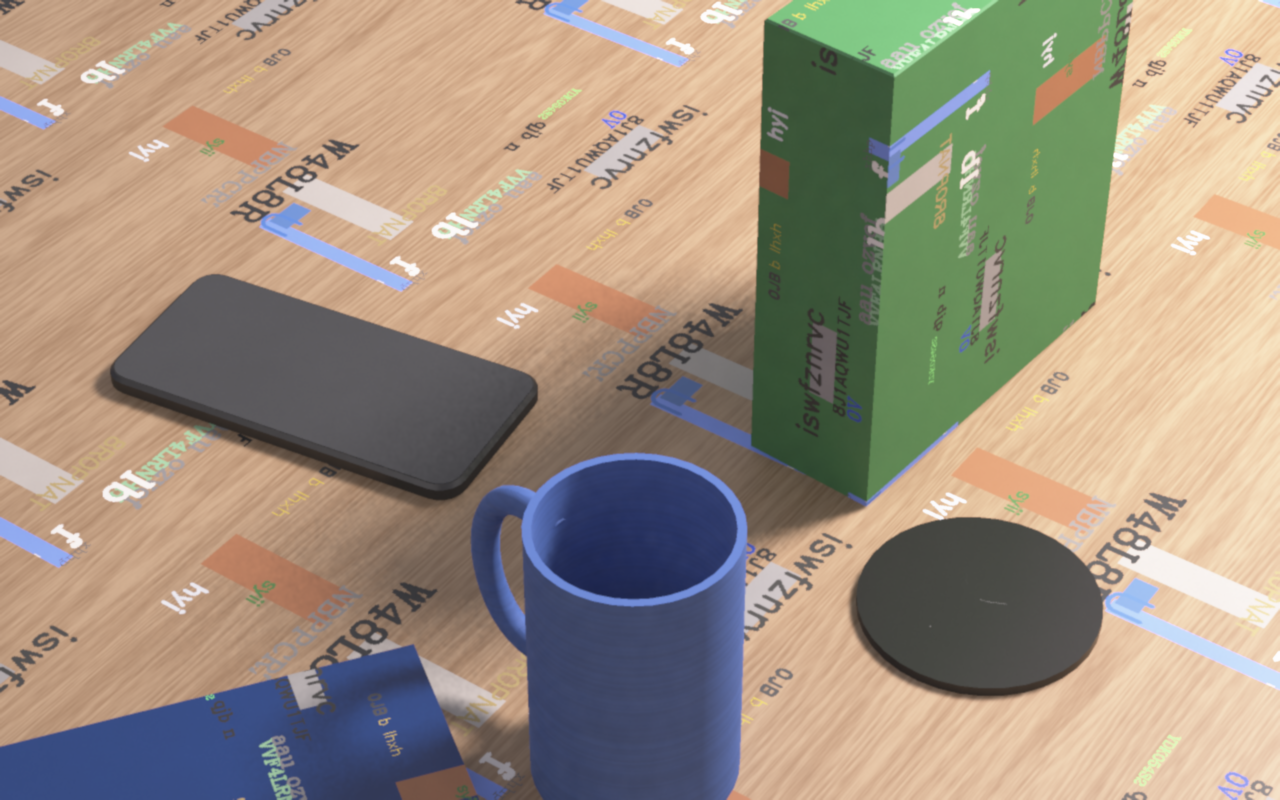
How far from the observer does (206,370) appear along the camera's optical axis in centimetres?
116.2

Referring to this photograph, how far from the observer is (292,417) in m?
1.140

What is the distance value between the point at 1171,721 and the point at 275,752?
0.309 m

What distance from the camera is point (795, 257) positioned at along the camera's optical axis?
106.6 cm

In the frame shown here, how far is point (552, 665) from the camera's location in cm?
95.1

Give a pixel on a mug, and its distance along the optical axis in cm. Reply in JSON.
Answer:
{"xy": [625, 660], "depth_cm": 93.3}

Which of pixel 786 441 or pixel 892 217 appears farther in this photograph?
pixel 786 441

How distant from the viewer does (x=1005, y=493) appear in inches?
44.04

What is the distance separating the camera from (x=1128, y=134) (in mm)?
1298

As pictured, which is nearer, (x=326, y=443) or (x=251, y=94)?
(x=326, y=443)

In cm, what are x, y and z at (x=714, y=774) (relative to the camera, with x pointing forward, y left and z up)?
(98.4, -2.5, -12.4)

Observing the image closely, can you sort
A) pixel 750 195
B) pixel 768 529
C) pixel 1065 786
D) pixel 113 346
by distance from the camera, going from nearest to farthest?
pixel 1065 786 → pixel 768 529 → pixel 113 346 → pixel 750 195

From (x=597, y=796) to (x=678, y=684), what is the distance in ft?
0.191

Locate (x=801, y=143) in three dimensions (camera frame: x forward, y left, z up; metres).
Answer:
(1.033, -0.056, 0.089)

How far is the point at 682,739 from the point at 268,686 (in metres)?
0.156

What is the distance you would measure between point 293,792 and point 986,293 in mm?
327

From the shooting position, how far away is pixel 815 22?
3.318 feet

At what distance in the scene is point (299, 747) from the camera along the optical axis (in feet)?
3.289

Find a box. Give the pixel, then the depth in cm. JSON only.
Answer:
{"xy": [922, 216], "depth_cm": 104.7}
